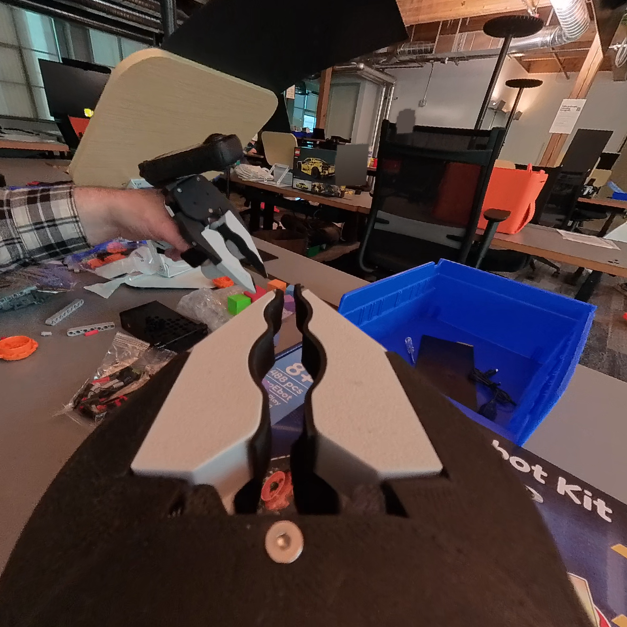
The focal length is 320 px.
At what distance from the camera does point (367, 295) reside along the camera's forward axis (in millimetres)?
413

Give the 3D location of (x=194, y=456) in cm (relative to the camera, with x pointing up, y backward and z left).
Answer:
(-3.0, -6.3, 2.5)

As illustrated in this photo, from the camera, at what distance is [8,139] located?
1547mm

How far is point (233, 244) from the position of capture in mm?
427

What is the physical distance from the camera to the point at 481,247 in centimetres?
148.9

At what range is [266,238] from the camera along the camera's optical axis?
2691 mm

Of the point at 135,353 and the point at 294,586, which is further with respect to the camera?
the point at 135,353

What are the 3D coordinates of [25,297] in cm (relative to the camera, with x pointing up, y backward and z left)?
(2.4, -42.6, 41.7)

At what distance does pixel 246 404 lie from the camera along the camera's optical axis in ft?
0.249

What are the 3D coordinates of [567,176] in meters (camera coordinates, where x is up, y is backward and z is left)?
(1.220, -3.084, -2.232)

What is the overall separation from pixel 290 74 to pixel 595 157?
4292mm

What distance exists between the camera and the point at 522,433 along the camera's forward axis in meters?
0.283

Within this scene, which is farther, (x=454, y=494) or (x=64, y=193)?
(x=64, y=193)

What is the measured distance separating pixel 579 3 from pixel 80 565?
619.3cm

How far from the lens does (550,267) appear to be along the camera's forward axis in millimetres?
3858

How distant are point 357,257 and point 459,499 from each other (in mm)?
1628

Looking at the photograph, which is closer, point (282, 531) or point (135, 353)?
point (282, 531)

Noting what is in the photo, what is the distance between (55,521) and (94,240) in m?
0.413

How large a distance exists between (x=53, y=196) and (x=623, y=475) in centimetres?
66.6

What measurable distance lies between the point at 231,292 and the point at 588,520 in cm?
46.5

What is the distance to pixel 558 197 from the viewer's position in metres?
3.176
